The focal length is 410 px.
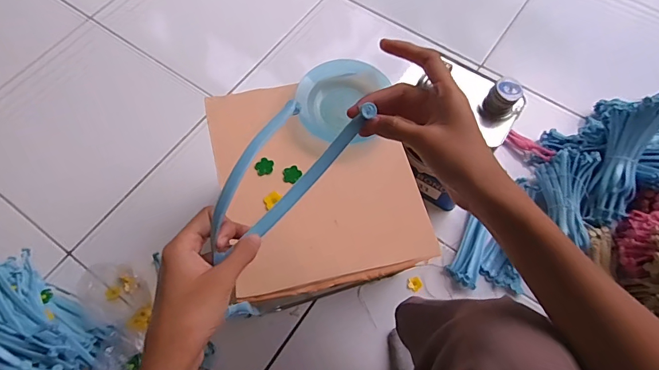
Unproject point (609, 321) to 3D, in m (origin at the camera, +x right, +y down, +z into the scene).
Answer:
(0.188, 0.092, 0.277)

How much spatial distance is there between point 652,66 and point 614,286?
2.900 feet

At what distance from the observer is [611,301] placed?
0.279 m

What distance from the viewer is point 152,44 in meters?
1.007

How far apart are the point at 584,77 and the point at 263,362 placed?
1026 millimetres

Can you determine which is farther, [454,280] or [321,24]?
[321,24]

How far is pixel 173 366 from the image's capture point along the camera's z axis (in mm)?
254

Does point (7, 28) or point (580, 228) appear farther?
point (7, 28)

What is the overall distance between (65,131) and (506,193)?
1.106 m

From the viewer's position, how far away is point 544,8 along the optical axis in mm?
1060

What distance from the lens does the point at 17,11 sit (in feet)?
4.338

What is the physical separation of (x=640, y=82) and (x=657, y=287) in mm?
569

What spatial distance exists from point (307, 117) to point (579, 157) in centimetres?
48.9

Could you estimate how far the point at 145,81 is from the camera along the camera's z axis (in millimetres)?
1121

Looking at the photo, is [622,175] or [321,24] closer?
[622,175]

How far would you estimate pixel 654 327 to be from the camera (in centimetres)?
27.7

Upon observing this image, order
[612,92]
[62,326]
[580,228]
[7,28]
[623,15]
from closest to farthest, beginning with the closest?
[62,326], [580,228], [623,15], [612,92], [7,28]

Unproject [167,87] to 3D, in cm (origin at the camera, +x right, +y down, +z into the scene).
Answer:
(-45.1, -26.9, 114.9)

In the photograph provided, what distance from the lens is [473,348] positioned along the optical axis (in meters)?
0.307

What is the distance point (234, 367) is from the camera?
64.7 cm

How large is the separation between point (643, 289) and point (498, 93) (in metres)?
0.374

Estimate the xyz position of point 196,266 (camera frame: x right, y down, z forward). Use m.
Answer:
(-0.091, 0.056, 0.284)

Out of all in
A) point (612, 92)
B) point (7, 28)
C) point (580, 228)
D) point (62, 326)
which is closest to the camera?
point (62, 326)
